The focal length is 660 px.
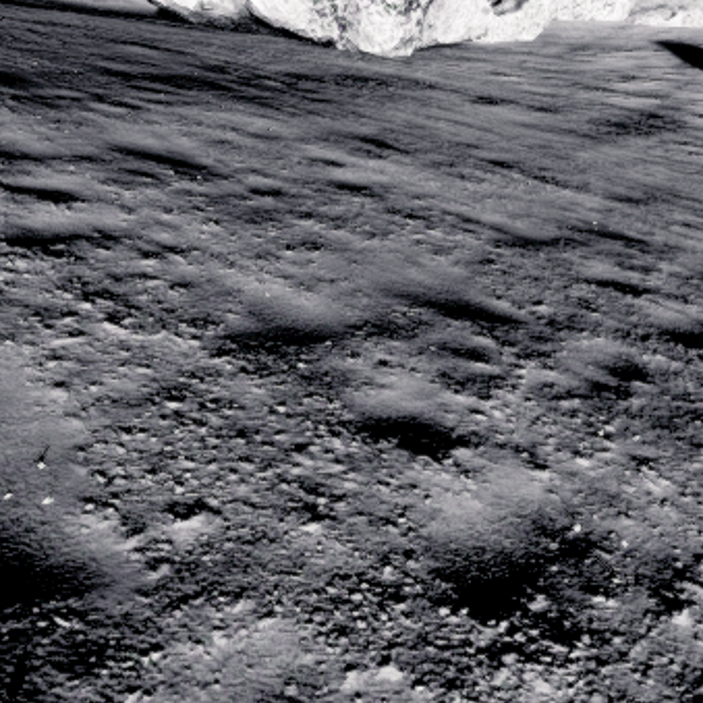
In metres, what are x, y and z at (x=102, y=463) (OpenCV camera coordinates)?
(-1.22, 0.52, 3.32)

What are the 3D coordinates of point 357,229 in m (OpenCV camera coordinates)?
(0.06, -1.32, 6.92)

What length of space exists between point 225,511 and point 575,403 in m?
2.74

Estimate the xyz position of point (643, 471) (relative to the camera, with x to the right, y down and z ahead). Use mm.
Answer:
(1794, 700, 4363)

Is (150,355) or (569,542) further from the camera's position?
(150,355)

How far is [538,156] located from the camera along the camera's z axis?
40.6ft

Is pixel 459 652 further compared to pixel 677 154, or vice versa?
pixel 677 154

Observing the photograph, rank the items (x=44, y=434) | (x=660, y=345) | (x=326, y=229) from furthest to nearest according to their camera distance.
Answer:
(x=326, y=229), (x=660, y=345), (x=44, y=434)

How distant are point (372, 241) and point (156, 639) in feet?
15.4

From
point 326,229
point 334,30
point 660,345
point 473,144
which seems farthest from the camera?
point 334,30

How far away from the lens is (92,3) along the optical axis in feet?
108

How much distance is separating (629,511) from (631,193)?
28.6 ft

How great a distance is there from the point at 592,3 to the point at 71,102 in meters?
36.1

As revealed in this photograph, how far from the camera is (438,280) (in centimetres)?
621

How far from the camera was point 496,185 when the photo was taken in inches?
387

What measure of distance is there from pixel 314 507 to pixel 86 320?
203cm

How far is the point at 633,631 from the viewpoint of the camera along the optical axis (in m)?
3.28

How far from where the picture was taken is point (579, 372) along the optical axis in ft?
17.4

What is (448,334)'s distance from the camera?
5.33m

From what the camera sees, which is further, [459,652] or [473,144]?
[473,144]

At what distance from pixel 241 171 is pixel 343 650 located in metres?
6.13

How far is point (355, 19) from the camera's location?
856 inches

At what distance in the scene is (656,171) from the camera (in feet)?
44.1
